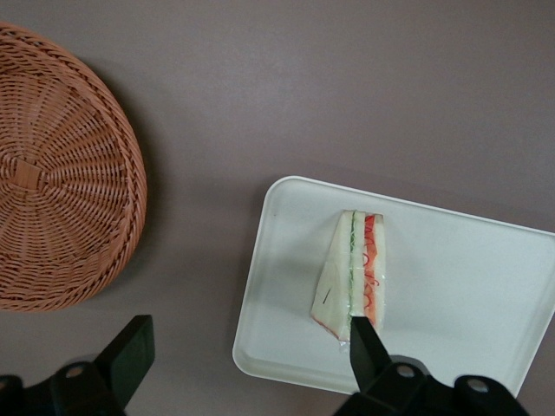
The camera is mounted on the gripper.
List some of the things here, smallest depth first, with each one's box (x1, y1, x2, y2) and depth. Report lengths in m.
- wrapped sandwich: [311, 211, 386, 341]; 0.344 m
- brown wicker basket: [0, 23, 147, 311]; 0.376 m
- white tray: [233, 177, 555, 394]; 0.420 m

